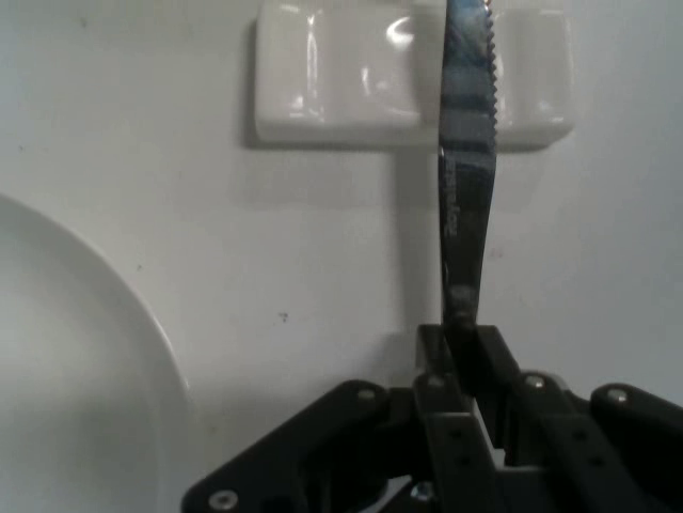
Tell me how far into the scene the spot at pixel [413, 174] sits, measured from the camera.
It's 225 millimeters away.
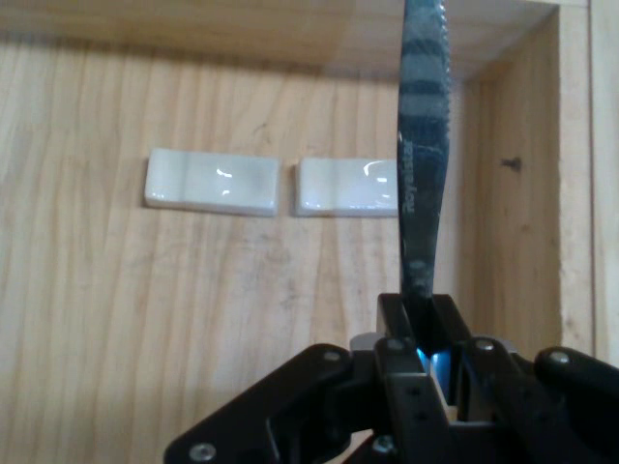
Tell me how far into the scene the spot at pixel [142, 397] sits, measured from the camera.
It's 323 millimeters away.
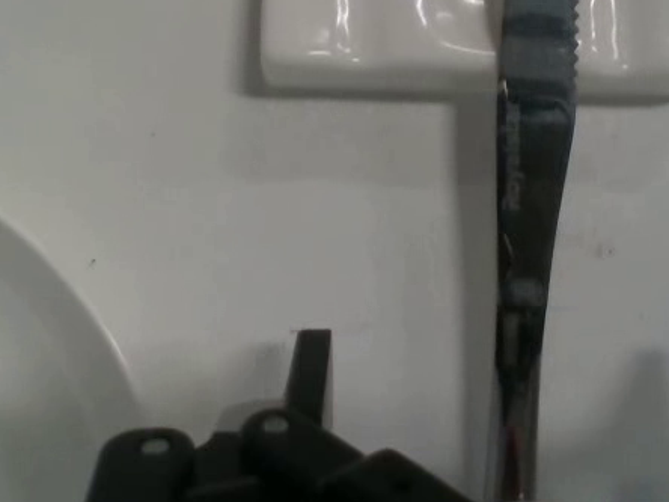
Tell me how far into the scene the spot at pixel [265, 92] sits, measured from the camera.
It's 217 millimeters away.
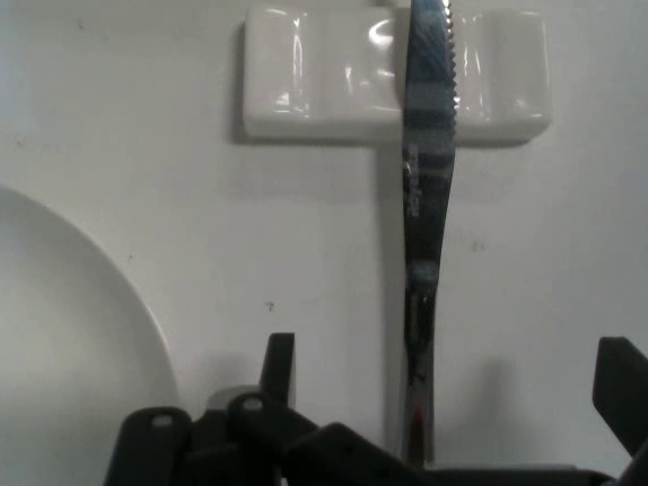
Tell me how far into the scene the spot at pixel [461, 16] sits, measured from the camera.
It's 231 millimeters away.
